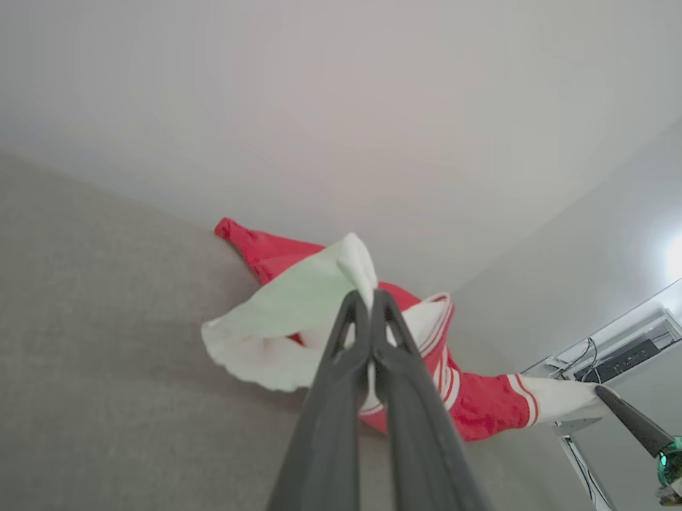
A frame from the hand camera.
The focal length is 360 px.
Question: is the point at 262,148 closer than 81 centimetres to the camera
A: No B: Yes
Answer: B

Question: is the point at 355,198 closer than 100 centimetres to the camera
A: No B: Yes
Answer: B

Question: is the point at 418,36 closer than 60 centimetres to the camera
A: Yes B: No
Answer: A

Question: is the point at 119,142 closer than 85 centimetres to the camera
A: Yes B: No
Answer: A

